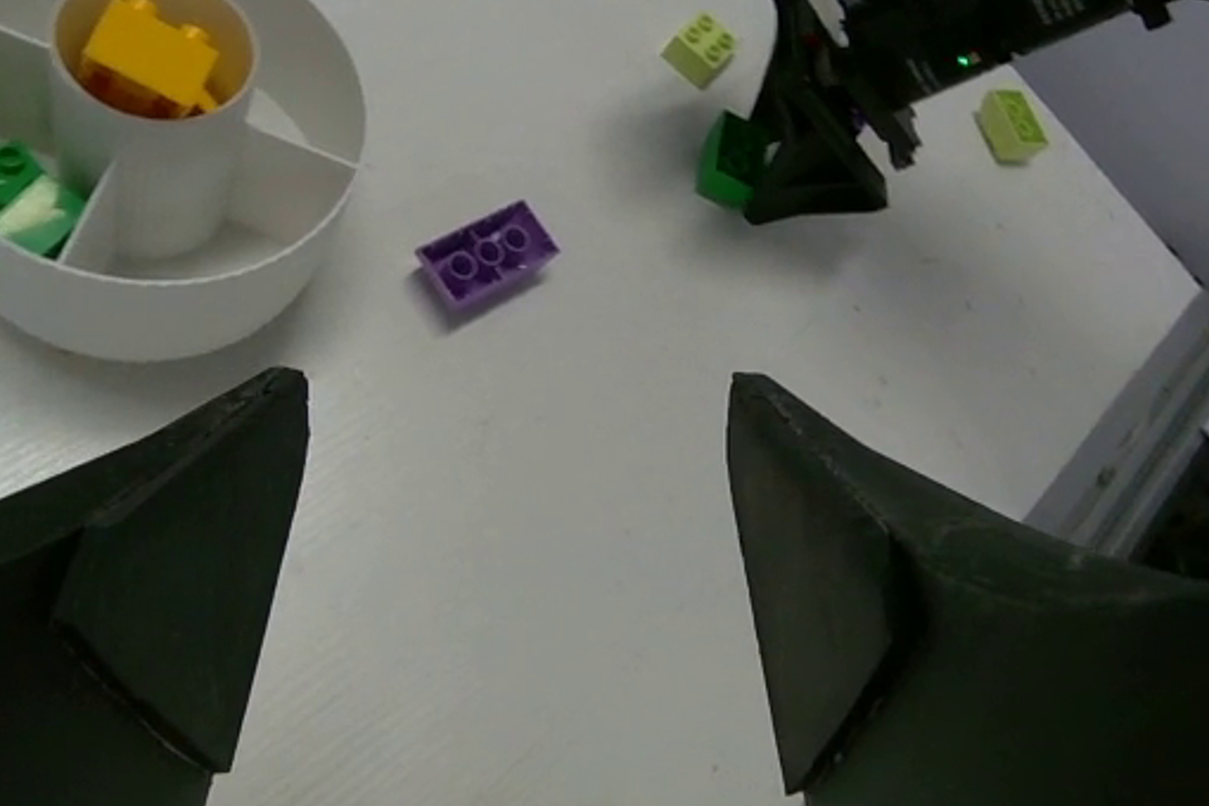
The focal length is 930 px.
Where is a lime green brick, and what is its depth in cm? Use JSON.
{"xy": [698, 50], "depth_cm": 55.0}
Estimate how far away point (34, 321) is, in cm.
31.6
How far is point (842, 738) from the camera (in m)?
0.091
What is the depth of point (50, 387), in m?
0.348
